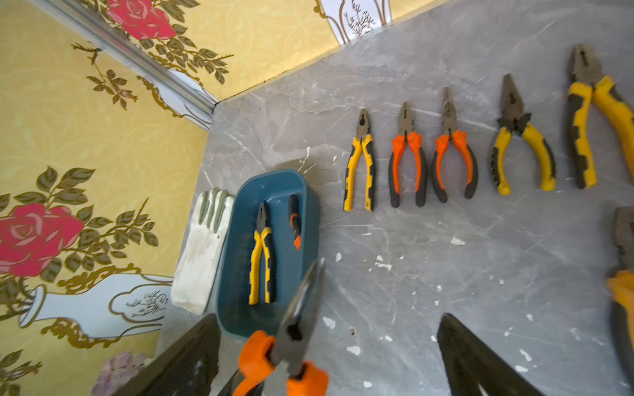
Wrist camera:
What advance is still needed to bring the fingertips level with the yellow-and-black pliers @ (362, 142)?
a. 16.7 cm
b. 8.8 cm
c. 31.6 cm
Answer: c
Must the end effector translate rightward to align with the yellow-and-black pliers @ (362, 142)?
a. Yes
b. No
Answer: a
